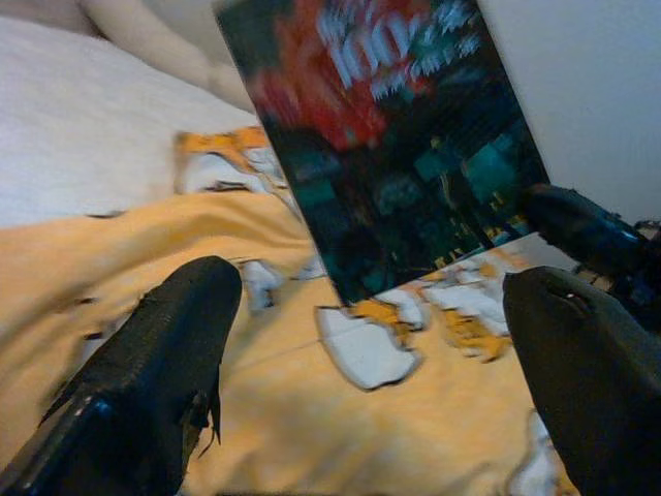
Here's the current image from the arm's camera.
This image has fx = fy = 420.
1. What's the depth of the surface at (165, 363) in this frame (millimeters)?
65 mm
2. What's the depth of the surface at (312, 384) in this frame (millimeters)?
383 mm
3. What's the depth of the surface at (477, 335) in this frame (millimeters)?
583 mm
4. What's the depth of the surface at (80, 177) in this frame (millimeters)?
537 mm
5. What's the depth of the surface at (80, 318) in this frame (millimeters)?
341 mm
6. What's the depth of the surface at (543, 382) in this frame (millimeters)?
85 mm
